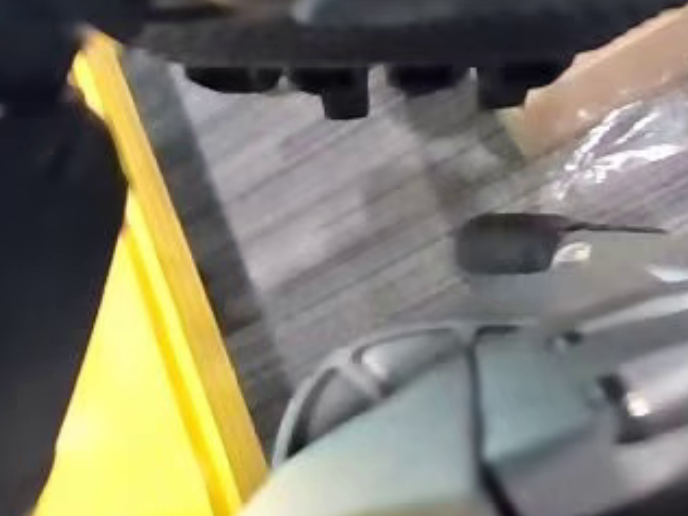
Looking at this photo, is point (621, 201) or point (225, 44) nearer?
point (225, 44)

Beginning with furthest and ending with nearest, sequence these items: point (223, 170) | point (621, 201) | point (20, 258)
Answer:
1. point (223, 170)
2. point (621, 201)
3. point (20, 258)

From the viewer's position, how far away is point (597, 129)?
596 mm

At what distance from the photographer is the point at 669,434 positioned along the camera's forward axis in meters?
0.059

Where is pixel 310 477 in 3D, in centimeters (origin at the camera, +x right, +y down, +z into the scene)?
(-0.4, 2.3, 7.3)

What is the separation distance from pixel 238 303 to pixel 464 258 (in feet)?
0.795

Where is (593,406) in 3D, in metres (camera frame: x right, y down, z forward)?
(0.023, 0.014, 0.065)

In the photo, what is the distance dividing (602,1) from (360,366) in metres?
0.064

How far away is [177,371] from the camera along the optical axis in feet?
1.599

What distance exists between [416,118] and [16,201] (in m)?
0.624

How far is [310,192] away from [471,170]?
6.46 inches

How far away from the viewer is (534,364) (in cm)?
7.4

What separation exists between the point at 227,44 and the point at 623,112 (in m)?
0.599

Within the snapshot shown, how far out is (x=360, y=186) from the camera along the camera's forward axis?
0.664 meters

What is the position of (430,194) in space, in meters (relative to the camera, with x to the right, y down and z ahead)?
(0.083, -0.061, 0.644)

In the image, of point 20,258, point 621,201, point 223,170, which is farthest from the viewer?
point 223,170

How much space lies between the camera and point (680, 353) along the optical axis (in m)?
0.069

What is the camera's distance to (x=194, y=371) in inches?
19.20

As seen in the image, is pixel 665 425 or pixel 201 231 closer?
pixel 665 425

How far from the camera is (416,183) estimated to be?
648mm

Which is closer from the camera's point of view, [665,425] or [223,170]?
[665,425]

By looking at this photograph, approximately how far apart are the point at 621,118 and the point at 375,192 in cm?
23.2

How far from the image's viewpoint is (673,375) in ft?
0.215
